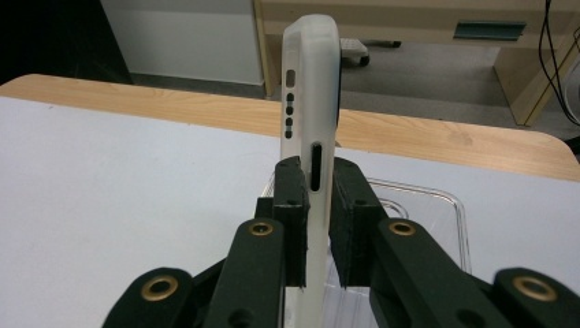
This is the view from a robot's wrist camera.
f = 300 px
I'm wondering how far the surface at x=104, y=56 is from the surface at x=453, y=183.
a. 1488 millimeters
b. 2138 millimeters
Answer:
a
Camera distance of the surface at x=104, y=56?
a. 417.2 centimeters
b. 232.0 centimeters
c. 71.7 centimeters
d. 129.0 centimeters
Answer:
d
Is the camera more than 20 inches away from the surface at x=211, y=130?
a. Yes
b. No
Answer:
b
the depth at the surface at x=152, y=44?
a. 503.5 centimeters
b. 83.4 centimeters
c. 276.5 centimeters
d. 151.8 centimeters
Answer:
d
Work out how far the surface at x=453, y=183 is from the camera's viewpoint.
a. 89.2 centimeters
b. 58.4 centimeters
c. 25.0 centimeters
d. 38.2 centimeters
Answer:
c
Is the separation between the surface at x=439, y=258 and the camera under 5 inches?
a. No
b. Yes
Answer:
b
